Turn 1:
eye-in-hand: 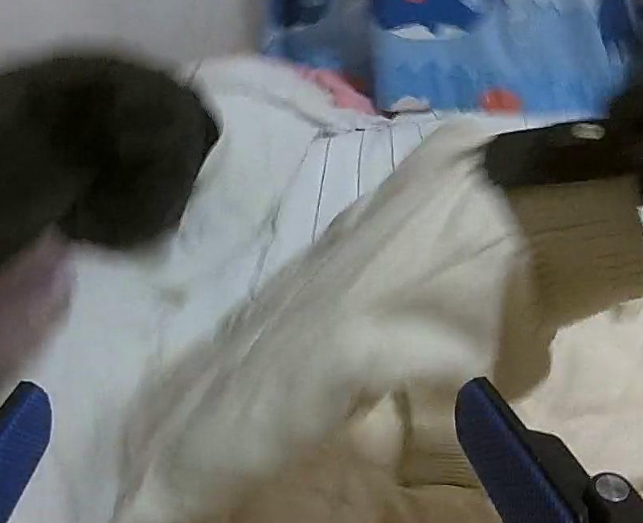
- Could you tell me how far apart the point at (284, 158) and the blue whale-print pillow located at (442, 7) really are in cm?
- about 48.1 centimeters
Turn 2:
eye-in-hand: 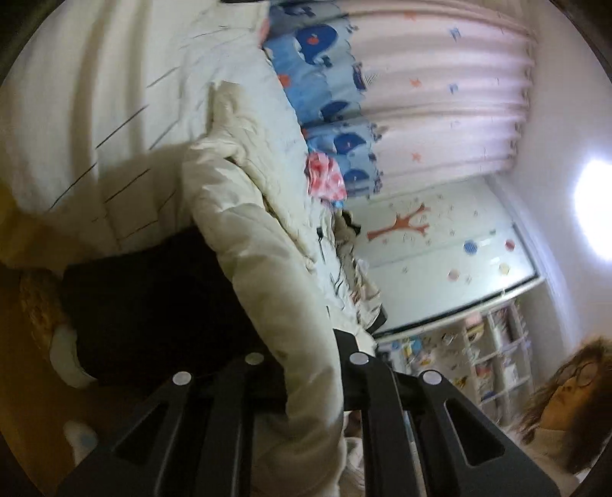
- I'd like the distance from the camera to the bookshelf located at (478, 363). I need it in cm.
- about 147.8 centimeters
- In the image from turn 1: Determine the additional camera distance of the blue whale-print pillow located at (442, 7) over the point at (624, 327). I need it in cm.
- about 48.6 centimeters
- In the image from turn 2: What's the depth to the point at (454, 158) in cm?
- about 160.5 centimeters
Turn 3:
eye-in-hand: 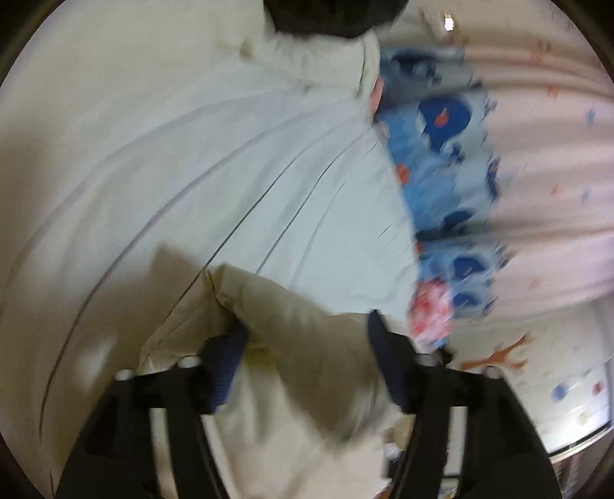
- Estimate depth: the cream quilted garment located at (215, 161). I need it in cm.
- about 15.8 centimeters
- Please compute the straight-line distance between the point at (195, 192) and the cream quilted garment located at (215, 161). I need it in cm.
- about 3.5 centimeters
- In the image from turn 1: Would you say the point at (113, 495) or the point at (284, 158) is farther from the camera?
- the point at (284, 158)
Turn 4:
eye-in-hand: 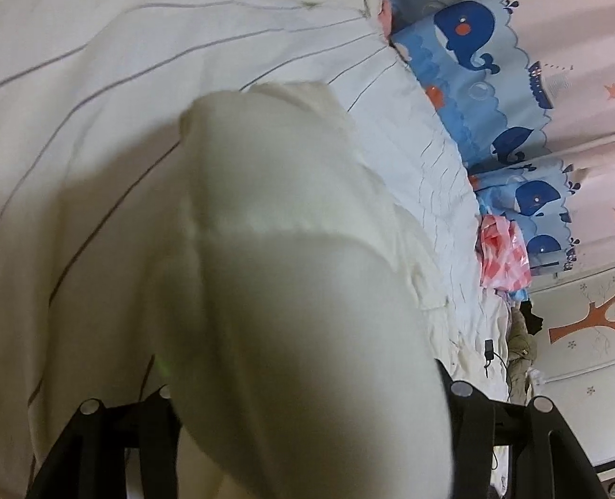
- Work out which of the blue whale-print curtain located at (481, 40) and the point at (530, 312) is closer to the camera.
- the blue whale-print curtain located at (481, 40)
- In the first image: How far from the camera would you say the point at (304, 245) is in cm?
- about 61.7 centimeters
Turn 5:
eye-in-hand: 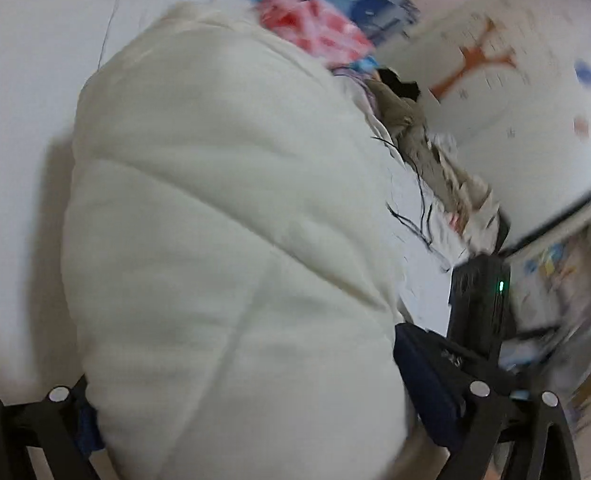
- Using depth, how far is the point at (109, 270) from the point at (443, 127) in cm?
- about 160.5 centimeters
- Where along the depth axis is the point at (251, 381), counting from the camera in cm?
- about 6.0 centimeters
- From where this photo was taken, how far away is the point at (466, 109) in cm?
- about 120.1 centimeters
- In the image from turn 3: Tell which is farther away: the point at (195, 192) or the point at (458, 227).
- the point at (458, 227)
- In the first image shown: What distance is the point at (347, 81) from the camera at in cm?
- about 103.0 centimeters
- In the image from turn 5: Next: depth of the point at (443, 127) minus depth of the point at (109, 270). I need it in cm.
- about 123.9 centimeters
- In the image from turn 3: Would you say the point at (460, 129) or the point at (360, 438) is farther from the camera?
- the point at (460, 129)
